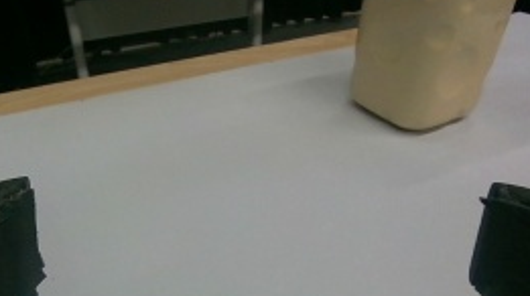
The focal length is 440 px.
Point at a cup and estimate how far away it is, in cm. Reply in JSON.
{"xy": [433, 45], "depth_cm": 29.8}
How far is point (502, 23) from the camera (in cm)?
31.0
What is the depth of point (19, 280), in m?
0.080
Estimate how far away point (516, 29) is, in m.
0.541
